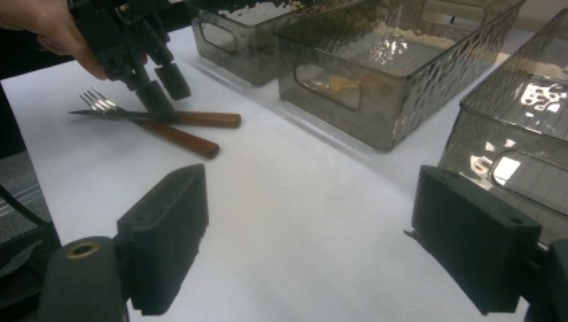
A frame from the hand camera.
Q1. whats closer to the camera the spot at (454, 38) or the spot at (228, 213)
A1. The spot at (228, 213).

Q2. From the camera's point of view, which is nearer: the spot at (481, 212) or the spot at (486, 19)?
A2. The spot at (481, 212).

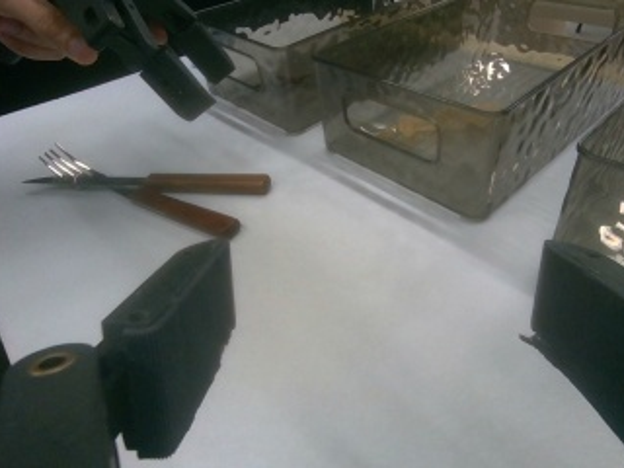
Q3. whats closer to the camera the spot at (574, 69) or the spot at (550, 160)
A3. The spot at (574, 69).

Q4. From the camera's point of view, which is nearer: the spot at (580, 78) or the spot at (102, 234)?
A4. The spot at (580, 78).

